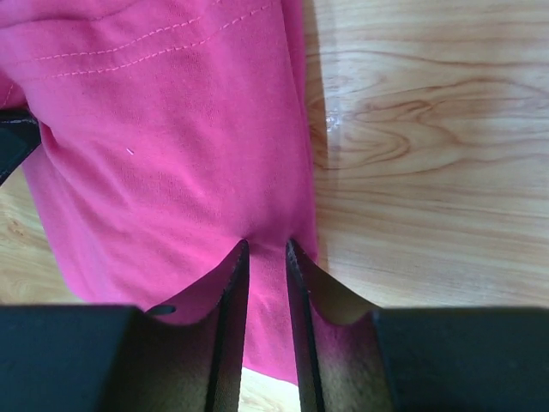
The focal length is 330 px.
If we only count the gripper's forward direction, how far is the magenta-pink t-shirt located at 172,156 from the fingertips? Close to 2.8 cm.
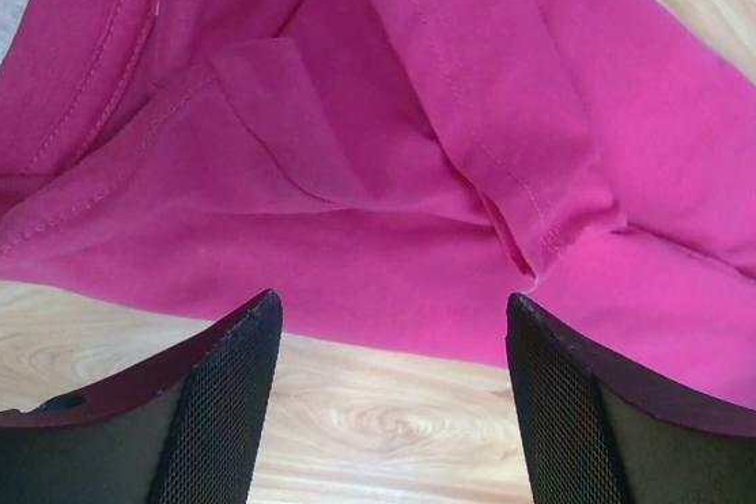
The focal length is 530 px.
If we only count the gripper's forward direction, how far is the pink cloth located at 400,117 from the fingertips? Close to 7.9 cm.
